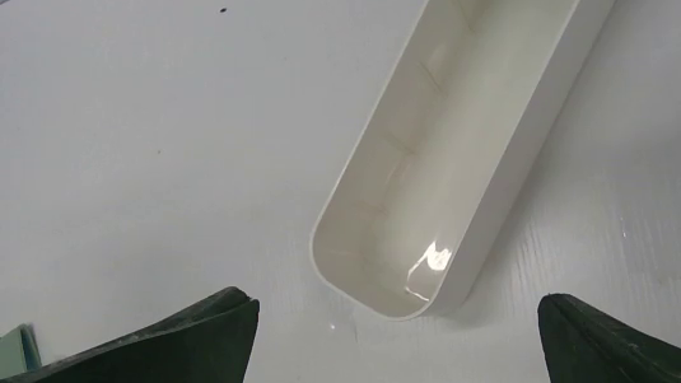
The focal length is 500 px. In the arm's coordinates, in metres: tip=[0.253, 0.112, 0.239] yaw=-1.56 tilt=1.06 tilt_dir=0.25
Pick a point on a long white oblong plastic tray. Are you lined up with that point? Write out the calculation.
Long white oblong plastic tray: pixel (516, 190)
Where the gripper would land if it went straight down: (526, 305)
Error right in the image ≈ -0.002 m
Error up in the image ≈ 0.082 m
Image right, in the arm's axes = (cos(yaw), sin(yaw)) = (cos(-1.56), sin(-1.56)) = (0.011, -1.000)
Image up, in the arm's axes = (-sin(yaw), cos(yaw)) = (1.000, 0.011)
Move = error right × image right + error up × image up = -0.002 × (0.011, -1.000) + 0.082 × (1.000, 0.011) = (0.082, 0.003) m
New position = tip + move = (0.253, 0.112) + (0.082, 0.003) = (0.335, 0.115) m
Distance to move = √(0.082² + 0.003²) = 0.082 m
Lined up (within 0.02 m)? 0.082 ≥ 0.02, so no
